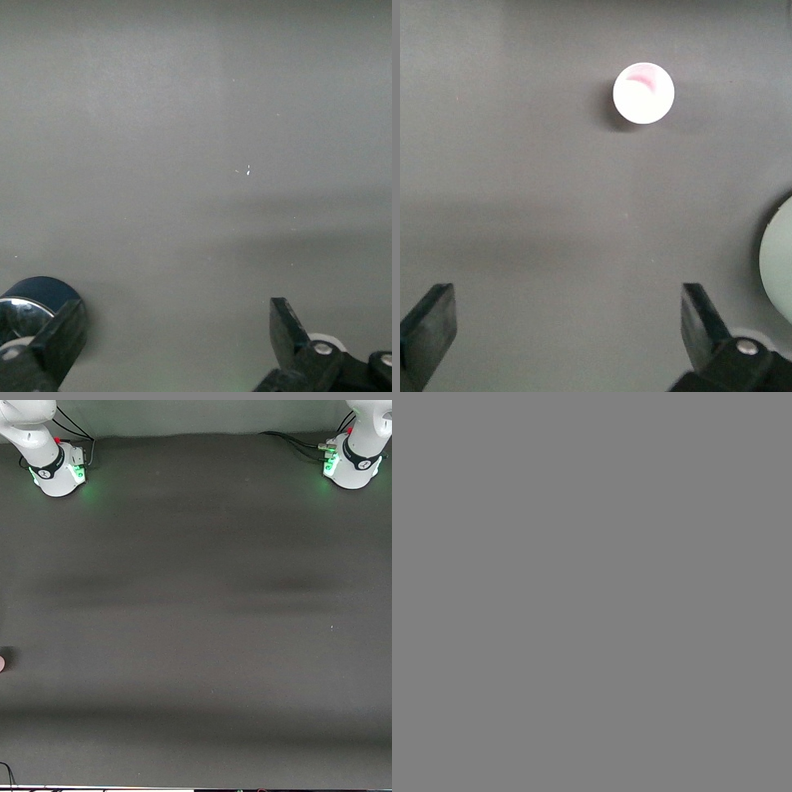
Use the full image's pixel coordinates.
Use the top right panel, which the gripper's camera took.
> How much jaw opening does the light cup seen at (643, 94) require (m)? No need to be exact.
0.09
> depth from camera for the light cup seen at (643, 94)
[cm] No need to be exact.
56
